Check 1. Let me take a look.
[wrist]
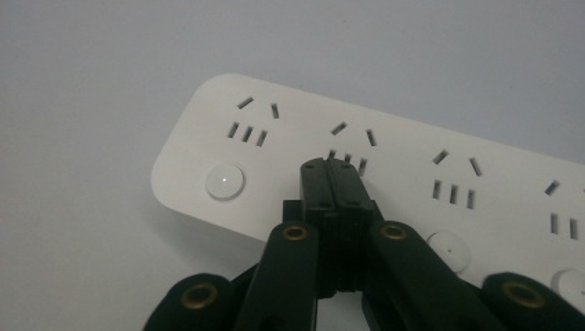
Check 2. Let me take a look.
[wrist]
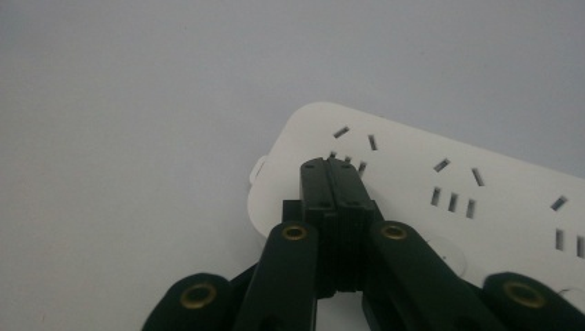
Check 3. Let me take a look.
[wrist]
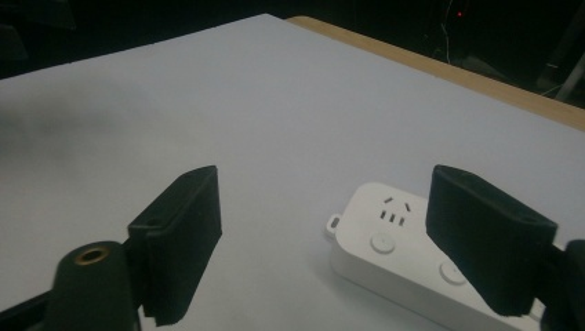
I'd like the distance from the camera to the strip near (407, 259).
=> 178 mm
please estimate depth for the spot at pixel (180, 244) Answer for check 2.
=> 136 mm
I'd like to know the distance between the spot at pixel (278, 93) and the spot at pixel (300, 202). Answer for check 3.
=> 187 mm
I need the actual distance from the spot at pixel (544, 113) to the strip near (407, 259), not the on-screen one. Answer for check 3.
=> 329 mm
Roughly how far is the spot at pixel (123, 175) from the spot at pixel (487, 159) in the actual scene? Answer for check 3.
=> 346 mm
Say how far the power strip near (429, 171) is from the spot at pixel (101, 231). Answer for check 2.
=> 149 mm
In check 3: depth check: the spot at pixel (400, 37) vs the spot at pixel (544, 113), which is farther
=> the spot at pixel (400, 37)
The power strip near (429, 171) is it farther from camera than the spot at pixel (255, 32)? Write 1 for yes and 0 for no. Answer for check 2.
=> 0
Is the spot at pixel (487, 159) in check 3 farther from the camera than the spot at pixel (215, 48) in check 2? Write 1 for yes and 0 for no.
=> 1
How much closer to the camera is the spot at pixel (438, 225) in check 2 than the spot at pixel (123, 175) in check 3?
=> 171 mm
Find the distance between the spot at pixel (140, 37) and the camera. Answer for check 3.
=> 554 mm
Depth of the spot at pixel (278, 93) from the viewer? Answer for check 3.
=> 390 mm
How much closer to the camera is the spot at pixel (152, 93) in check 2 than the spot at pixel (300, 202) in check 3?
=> 69 mm
